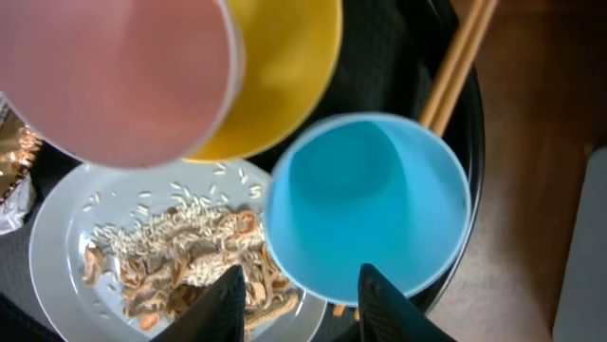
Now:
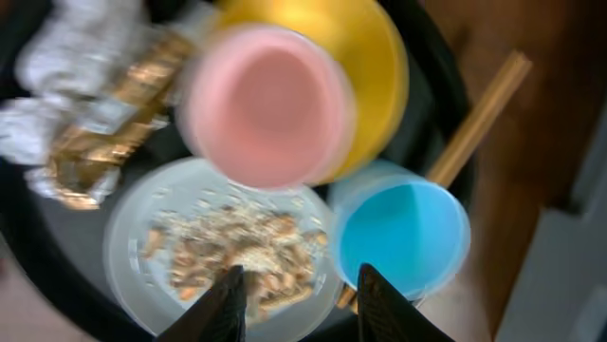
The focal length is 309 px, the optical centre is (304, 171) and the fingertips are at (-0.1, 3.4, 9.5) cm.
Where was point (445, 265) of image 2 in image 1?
[452, 246]
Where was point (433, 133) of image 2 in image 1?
[419, 73]
